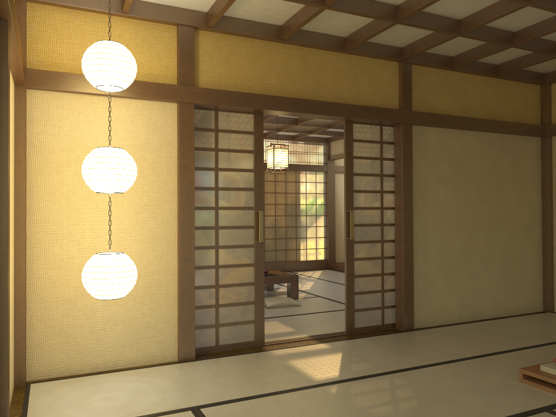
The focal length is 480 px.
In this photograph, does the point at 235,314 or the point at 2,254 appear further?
the point at 235,314

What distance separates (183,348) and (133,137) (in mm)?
1841

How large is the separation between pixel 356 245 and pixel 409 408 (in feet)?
7.25

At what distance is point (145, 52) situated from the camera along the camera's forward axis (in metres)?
4.07

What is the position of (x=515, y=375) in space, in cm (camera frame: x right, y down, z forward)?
(183, 128, 370)

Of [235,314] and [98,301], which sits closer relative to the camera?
[98,301]

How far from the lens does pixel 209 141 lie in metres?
4.44

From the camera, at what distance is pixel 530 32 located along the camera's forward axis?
4.57 meters

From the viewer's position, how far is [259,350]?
14.6 feet

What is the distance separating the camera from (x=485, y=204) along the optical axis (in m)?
5.75

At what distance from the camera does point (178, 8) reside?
13.5 feet

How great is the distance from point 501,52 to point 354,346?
3.60m

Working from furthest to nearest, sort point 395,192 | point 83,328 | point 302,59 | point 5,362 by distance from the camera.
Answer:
1. point 395,192
2. point 302,59
3. point 83,328
4. point 5,362

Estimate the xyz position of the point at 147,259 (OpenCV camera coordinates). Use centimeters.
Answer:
(-110, 43, 406)

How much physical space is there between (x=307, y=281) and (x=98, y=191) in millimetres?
6184

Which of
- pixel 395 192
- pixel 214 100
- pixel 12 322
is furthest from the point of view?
pixel 395 192

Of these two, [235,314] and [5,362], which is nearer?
[5,362]

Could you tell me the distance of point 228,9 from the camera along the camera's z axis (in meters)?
4.18

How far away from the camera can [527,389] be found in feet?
11.2

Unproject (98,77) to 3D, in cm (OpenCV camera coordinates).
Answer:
(-119, -86, 317)

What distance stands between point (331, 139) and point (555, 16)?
6.60 metres

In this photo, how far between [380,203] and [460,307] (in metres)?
1.58

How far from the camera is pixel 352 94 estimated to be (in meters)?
4.96
